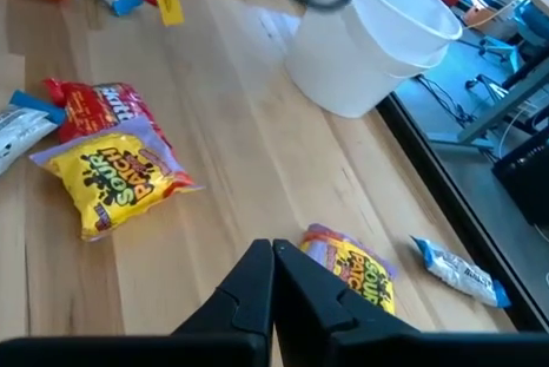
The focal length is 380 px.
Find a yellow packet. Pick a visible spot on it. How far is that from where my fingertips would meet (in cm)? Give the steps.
Where the fingertips would meet: at (276, 255), depth: about 10.9 cm
Yellow packet: at (120, 172), depth: about 21.3 cm
Ahead = object depth - fingertip depth = 21.3 - 10.9 = 10.4 cm
Right of the fingertips: about -7.7 cm
Down from the fingertips: about -2.8 cm
Total distance = sqrt(ahead^2 + right^2 + down^2) = sqrt(10.4^2 + (-7.7)^2 + (-2.8)^2) = 13.2 cm
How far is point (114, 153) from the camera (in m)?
0.22
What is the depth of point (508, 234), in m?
2.15
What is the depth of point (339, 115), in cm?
40.4
